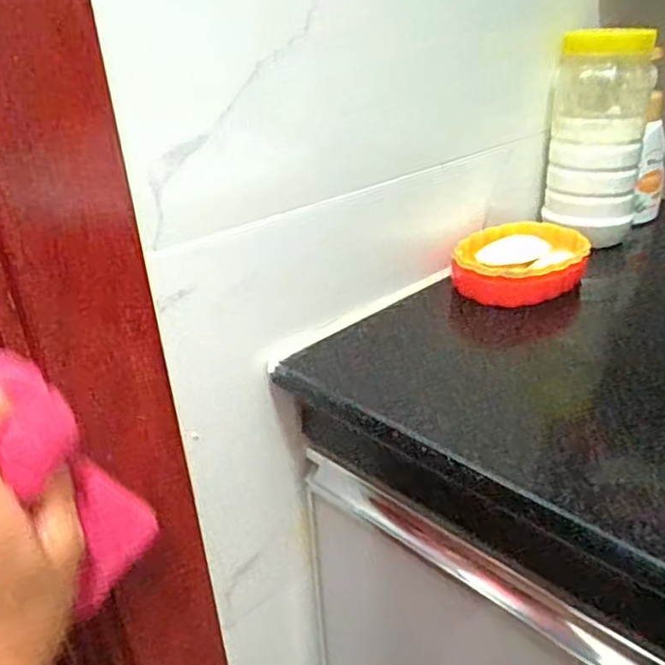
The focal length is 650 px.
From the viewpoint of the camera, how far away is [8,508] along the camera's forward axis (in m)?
0.283

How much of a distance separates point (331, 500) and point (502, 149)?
13.19 inches

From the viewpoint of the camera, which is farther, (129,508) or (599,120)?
(599,120)

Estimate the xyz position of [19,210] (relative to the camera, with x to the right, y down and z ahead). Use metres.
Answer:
(-0.133, -0.052, 0.283)

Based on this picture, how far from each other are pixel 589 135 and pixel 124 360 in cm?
41.6

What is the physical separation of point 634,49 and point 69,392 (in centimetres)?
47.7

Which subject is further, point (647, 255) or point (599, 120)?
point (647, 255)

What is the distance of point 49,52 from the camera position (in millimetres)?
269

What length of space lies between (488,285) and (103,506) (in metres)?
0.294

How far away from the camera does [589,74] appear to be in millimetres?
509

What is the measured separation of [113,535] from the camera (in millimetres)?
338

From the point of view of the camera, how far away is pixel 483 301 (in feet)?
1.586

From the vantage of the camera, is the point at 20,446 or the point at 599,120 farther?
the point at 599,120

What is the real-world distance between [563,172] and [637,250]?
0.445 ft

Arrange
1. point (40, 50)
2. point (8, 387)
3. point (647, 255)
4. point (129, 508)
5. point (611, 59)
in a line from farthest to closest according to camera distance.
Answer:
point (647, 255), point (611, 59), point (129, 508), point (8, 387), point (40, 50)

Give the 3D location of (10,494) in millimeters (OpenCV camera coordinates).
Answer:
(-138, 70, 285)

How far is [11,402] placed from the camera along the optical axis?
0.295 meters

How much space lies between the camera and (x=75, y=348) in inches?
12.52

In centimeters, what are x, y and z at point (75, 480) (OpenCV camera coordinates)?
(-12.7, 7.3, 32.6)

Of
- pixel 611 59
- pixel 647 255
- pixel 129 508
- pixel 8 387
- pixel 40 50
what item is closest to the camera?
pixel 40 50

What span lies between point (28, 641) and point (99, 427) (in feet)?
0.329

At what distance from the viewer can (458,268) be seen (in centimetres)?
48.8

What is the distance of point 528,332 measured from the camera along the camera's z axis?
0.490m
